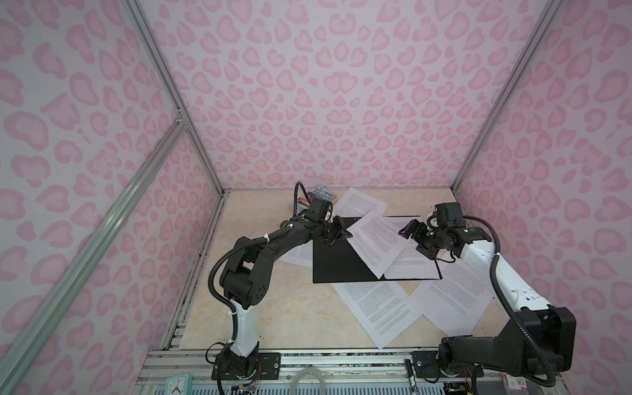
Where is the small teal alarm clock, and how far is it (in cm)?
(182, 384), 70.2 cm
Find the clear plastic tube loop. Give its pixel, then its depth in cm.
(323, 392), 70.1 cm
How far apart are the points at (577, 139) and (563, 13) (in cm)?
36.3
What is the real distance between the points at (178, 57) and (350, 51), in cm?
57.1
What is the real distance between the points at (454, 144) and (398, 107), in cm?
33.0
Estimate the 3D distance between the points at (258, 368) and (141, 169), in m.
0.698
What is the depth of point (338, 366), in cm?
76.2
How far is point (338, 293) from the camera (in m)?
0.892
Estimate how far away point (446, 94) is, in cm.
92.2
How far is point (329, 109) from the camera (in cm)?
96.6
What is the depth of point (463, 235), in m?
0.584
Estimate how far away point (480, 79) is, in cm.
87.5
